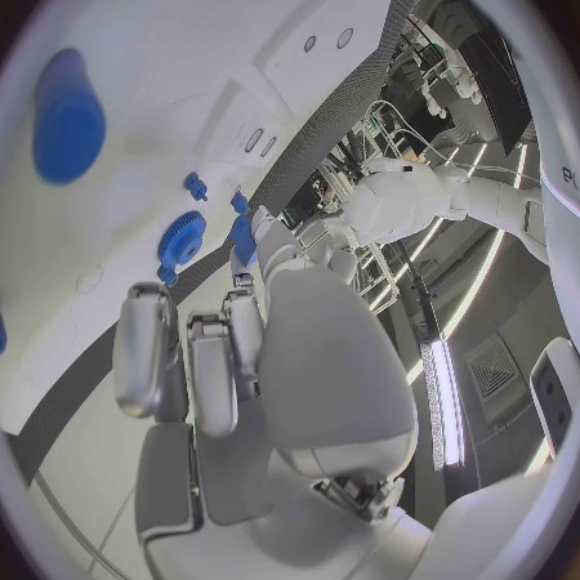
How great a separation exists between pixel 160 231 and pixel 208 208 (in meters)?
0.066

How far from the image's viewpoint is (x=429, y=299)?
0.587 meters

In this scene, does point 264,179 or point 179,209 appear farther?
point 264,179

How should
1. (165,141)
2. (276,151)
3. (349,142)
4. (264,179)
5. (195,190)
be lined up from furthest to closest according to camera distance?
(349,142), (264,179), (276,151), (195,190), (165,141)

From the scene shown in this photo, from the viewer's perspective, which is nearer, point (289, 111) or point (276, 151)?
point (289, 111)

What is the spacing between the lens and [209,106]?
7.9 centimetres

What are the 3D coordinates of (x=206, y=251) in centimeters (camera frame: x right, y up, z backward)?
(-14.5, 5.4, -28.2)

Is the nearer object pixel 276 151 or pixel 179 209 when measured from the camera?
pixel 179 209

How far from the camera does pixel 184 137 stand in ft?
0.272

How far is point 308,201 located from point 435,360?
154.4 centimetres

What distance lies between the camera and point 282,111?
0.141m

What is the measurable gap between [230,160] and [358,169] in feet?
2.279

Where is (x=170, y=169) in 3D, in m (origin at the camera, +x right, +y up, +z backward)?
(-0.082, 0.067, -0.093)

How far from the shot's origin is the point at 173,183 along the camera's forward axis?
4.13 inches

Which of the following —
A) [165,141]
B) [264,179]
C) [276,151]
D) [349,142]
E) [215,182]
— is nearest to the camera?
[165,141]

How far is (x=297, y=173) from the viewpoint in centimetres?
40.6

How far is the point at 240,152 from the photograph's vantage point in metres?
0.147

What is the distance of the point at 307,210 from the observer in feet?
5.611

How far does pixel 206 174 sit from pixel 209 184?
1.6 centimetres

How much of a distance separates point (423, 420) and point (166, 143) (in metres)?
2.676

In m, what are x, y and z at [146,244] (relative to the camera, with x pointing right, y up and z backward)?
(-0.126, 0.033, -0.120)

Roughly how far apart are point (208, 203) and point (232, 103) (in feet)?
0.327

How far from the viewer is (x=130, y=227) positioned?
0.091 meters
